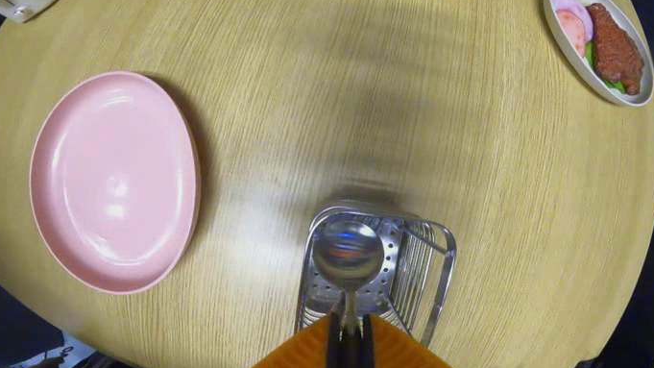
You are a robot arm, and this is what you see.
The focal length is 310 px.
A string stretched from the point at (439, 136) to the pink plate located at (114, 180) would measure 11 inches.
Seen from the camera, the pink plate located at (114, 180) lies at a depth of 9 inches.
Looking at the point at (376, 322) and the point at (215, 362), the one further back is the point at (215, 362).
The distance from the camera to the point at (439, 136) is 10 inches.
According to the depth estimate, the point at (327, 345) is 4 inches from the camera.
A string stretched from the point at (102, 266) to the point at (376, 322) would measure 10 inches.
